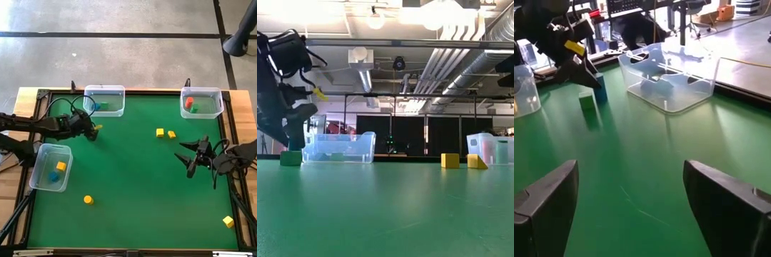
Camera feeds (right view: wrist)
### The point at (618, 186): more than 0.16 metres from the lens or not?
yes

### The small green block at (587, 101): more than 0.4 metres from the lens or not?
yes

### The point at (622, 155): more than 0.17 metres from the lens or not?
yes

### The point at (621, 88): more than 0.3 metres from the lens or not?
yes

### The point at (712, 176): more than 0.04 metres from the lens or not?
yes

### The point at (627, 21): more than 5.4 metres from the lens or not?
no

